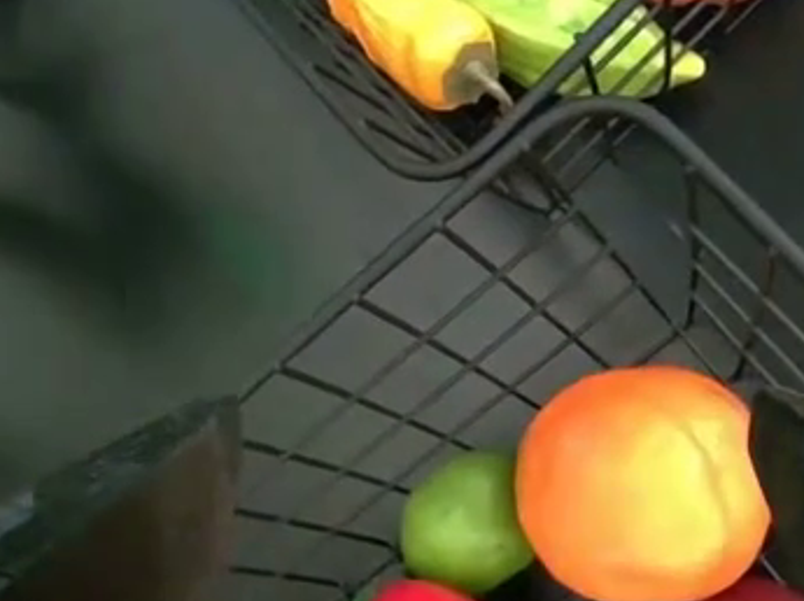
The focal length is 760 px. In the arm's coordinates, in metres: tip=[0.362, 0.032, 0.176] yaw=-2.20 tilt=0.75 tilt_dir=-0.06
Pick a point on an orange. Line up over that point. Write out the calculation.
Orange: at (644, 513)
Spot straight below the gripper: (661, 455)
Gap right in the picture ≈ -0.006 m
Gap up in the picture ≈ -0.016 m
Picture right, in the arm's axes = (cos(yaw), sin(yaw)) = (cos(-2.20), sin(-2.20)) = (-0.589, -0.808)
Picture up, in the arm's axes = (-sin(yaw), cos(yaw)) = (0.808, -0.589)
Move = gap right * picture right + gap up * picture up = -0.006 * (-0.589, -0.808) + (-0.016) * (0.808, -0.589) = (-0.009, 0.014) m
Target = tip + move = (0.362, 0.032) + (-0.009, 0.014) = (0.353, 0.046) m
Length of the move = sqrt((-0.009)^2 + 0.014^2) = 0.017 m
Lined up before moving (within 0.02 m)? 0.017 < 0.02, so yes
